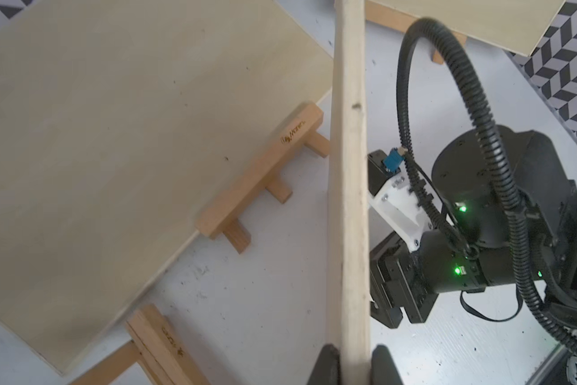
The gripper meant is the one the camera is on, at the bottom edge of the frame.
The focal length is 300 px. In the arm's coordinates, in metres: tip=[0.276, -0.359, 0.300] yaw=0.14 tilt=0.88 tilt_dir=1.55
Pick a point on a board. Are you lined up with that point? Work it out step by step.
Board: pixel (63, 151)
Where the gripper would land, going straight down: (331, 381)
Offset right in the picture ≈ -0.274 m
Offset up in the picture ≈ 0.209 m
Picture right, in the arm's axes = (cos(yaw), sin(yaw)) = (cos(0.14), sin(0.14)) = (0.990, 0.140)
Picture up, in the arm's axes = (-sin(yaw), cos(yaw)) = (-0.140, 0.990)
Move = offset right × picture right + offset up × picture up = -0.274 × (0.990, 0.140) + 0.209 × (-0.140, 0.990) = (-0.301, 0.169) m
Goal = tip + move = (0.276, -0.359) + (-0.301, 0.169) = (-0.025, -0.190) m
Distance to move = √((-0.301)² + 0.169²) = 0.345 m
Lined up (within 0.02 m)? 0.345 ≥ 0.02, so no
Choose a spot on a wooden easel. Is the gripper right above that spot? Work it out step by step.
Wooden easel: pixel (155, 348)
Where the gripper would land, going straight down: (331, 381)
Offset right in the picture ≈ -0.127 m
Offset up in the picture ≈ 0.007 m
Picture right, in the arm's axes = (cos(yaw), sin(yaw)) = (cos(0.14), sin(0.14)) = (0.990, 0.140)
Picture up, in the arm's axes = (-sin(yaw), cos(yaw)) = (-0.140, 0.990)
Move = offset right × picture right + offset up × picture up = -0.127 × (0.990, 0.140) + 0.007 × (-0.140, 0.990) = (-0.127, -0.011) m
Goal = tip + move = (0.276, -0.359) + (-0.127, -0.011) = (0.149, -0.370) m
Distance to move = √((-0.127)² + (-0.011)²) = 0.127 m
Lined up (within 0.02 m)? 0.127 ≥ 0.02, so no
